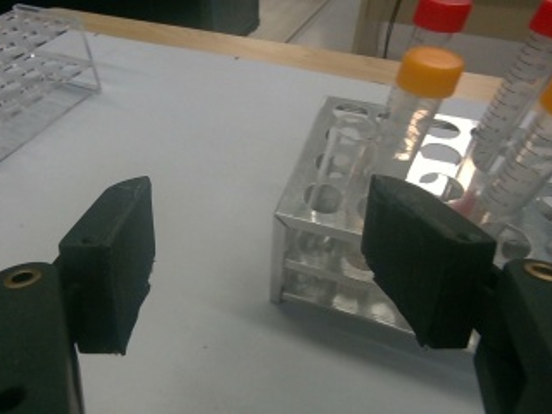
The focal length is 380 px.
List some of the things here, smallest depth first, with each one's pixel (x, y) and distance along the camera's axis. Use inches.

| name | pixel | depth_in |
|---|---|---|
| orange-capped plastic tube | [425, 71] | 5.1 |
| clear glass test tube | [347, 149] | 7.3 |

